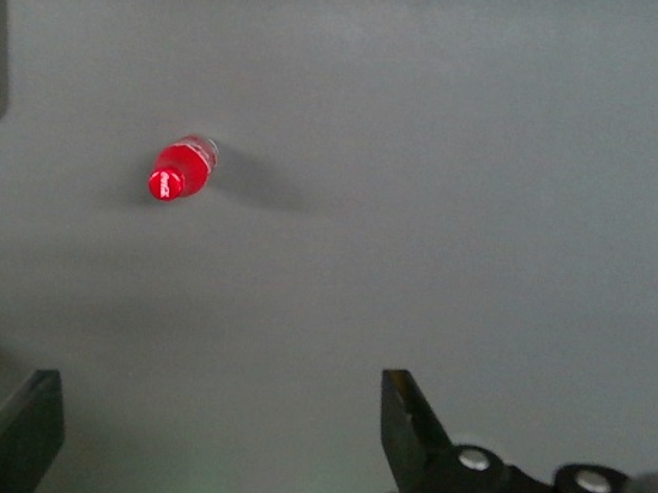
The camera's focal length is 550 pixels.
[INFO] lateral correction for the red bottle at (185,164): left 4.9 centimetres
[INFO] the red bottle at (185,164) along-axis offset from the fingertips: 32.8 centimetres
